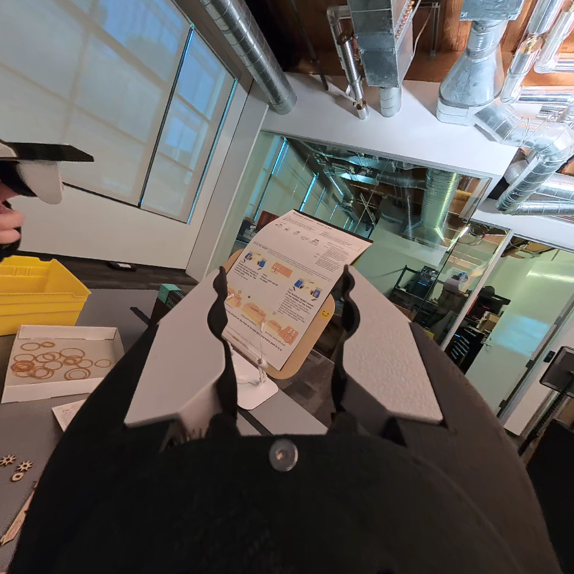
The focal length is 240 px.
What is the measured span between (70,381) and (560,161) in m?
3.256

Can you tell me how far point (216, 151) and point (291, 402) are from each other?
3699 millimetres

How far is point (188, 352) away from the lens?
79 millimetres

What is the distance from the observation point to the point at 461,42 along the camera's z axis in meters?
2.286

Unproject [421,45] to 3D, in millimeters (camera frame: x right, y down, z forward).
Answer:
(1377, -2477, 2468)

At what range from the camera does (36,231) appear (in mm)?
2266

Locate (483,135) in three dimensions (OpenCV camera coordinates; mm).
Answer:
(1824, -1410, 2238)

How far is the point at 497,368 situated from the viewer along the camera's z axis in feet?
11.493

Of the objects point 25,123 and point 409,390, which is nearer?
point 409,390

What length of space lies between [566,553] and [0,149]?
46.53 inches

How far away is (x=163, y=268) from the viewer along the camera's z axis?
361.0 cm

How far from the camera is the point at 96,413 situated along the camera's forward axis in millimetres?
62

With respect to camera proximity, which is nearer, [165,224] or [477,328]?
[165,224]

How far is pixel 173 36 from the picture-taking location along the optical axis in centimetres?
252.9

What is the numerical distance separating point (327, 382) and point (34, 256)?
3131 millimetres

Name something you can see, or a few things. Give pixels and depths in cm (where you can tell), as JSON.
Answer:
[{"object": "yellow bin", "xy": [37, 292]}, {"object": "instruction sheet", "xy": [298, 288], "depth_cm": 59.5}, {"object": "shallow white box", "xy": [62, 385], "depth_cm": 42.0}, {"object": "table", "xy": [28, 435], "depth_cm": 35.6}]

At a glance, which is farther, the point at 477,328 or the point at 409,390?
the point at 477,328

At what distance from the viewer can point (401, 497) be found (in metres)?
0.044
